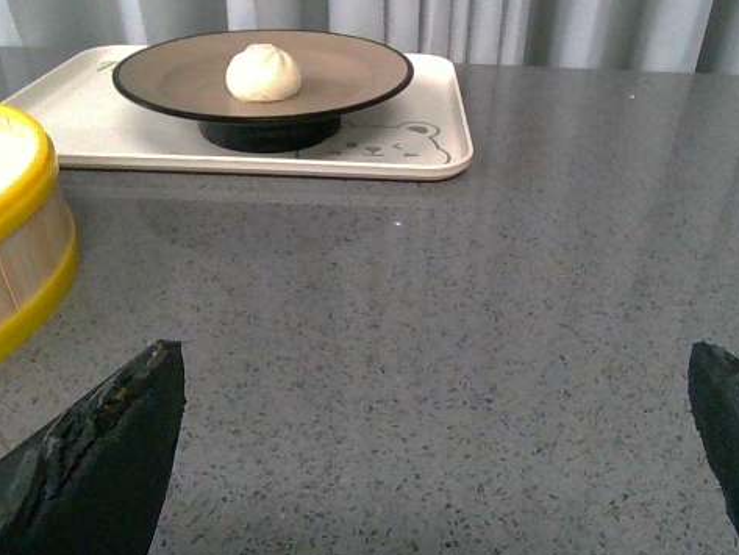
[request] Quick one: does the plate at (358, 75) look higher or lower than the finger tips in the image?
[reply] In the image, the plate at (358, 75) appears higher than the finger tips.
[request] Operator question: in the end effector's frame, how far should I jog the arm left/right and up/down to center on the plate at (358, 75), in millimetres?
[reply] Shift 21 mm to the left and 86 mm down.
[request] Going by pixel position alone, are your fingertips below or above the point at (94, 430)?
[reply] The fingertips appear above the point at (94, 430) in the image.
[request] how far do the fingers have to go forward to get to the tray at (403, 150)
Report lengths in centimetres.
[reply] I'd say 35.4 cm.
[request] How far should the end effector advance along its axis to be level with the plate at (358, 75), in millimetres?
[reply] The plate at (358, 75) is 433 mm ahead.
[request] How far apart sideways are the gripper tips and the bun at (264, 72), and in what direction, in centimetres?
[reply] 9.0 cm to the left, approximately.
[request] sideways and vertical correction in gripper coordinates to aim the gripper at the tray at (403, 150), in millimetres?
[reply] The in-plane displacement from the gripper axis to the tray at (403, 150) amounts to 14 mm to the right and 119 mm down.
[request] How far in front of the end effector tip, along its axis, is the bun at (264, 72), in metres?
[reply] 0.382 m from the fingertips.
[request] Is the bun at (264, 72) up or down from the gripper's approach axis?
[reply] For pointing at the bun at (264, 72), the required vertical shift in gripper coordinates is down.
